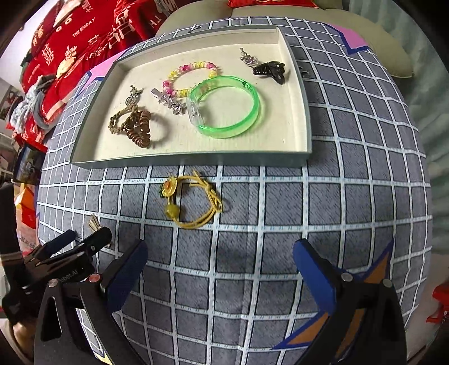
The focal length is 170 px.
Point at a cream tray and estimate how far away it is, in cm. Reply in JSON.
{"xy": [278, 139], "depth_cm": 15.1}
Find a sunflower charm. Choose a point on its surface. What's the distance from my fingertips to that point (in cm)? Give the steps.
Where the fingertips would meet: pixel (221, 239), depth ≈ 12.9 cm
Sunflower charm: pixel (167, 189), depth ≈ 15.4 cm
Ahead = object depth - fingertip depth = 15.4 - 12.9 = 2.5 cm
Right of the fingertips ≈ -4.9 cm
Down from the fingertips ≈ -3.9 cm
Distance = sqrt(ahead^2 + right^2 + down^2) = sqrt(2.5^2 + (-4.9)^2 + (-3.9)^2) = 6.7 cm
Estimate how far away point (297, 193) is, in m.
0.14
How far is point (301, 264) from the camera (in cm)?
9.2
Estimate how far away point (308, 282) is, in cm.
8.0
